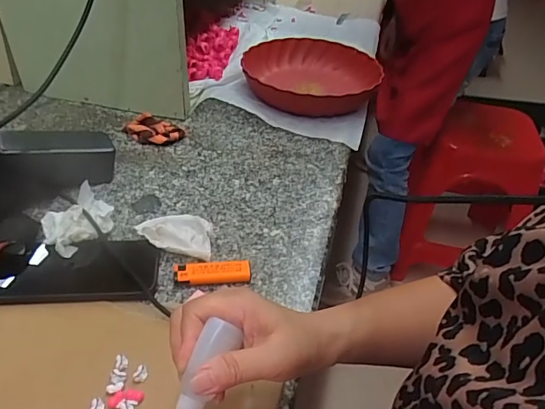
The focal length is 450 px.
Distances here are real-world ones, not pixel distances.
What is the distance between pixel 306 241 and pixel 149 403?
9.99 inches

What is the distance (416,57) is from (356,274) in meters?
0.63

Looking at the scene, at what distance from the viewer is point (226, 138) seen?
0.70 metres

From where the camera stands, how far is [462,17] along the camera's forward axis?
42.94 inches

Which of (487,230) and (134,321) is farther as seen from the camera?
(487,230)

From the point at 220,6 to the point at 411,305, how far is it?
2.941 ft

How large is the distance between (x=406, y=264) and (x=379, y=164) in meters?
0.37

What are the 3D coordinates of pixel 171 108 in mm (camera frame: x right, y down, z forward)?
(-166, -158, 743)

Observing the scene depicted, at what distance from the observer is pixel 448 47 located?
1095mm

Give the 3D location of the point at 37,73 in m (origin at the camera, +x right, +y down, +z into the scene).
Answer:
(-0.409, -0.229, 0.785)

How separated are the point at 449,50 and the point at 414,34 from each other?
0.14 m

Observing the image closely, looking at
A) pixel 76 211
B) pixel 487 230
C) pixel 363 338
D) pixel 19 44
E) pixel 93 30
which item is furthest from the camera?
pixel 487 230

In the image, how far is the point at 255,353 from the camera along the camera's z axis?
0.951 feet

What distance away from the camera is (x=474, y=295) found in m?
0.29

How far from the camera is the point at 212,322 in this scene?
0.30 metres

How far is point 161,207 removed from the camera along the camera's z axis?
0.57 meters

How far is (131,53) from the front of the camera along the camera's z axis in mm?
662

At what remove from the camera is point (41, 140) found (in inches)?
21.23

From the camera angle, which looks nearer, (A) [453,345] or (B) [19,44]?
(A) [453,345]

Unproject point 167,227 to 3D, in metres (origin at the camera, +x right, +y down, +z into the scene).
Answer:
(-0.124, 0.027, 0.530)

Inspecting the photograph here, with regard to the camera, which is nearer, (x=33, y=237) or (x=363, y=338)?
(x=363, y=338)

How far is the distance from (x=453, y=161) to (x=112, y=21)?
968 millimetres

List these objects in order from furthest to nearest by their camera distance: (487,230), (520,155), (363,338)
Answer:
1. (487,230)
2. (520,155)
3. (363,338)
